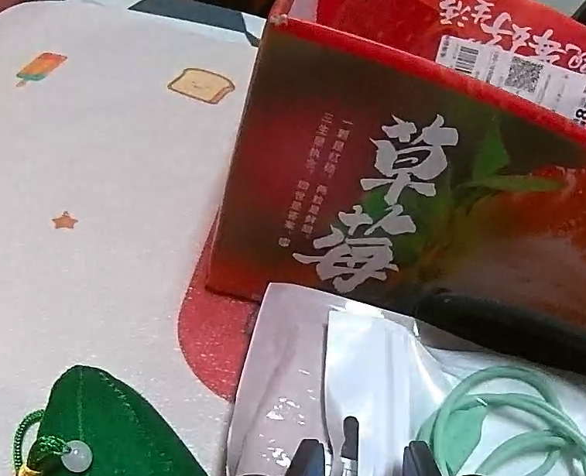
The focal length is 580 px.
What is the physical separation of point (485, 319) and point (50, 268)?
7.38 inches

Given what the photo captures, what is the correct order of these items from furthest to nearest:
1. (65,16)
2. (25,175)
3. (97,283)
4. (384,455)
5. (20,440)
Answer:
(65,16), (25,175), (97,283), (20,440), (384,455)

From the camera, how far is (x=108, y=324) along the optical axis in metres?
0.231

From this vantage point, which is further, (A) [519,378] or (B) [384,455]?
(A) [519,378]

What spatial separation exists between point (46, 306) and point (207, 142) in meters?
0.154

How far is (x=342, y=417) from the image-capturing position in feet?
0.558

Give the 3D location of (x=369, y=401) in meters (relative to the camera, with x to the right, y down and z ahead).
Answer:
(0.024, 0.051, 0.175)

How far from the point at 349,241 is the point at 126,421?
0.392 ft

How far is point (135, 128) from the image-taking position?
0.341 meters

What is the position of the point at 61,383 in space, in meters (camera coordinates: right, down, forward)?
(-0.067, 0.039, 0.152)

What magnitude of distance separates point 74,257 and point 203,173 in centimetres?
9.6

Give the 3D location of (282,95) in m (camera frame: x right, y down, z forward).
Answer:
(-0.004, -0.049, 0.194)

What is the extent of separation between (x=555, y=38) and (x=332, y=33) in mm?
273

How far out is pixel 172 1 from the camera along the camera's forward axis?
20.72 inches

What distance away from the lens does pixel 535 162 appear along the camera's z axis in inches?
7.70

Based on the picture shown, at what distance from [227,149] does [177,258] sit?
0.101 meters

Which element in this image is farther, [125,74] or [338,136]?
[125,74]

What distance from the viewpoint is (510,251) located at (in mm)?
222

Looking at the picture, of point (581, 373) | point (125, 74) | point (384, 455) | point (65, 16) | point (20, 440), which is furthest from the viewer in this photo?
point (65, 16)

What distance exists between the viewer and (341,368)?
18.5 centimetres

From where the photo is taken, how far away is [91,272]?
250 millimetres

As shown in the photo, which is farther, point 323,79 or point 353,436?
point 323,79

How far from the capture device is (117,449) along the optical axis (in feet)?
0.440
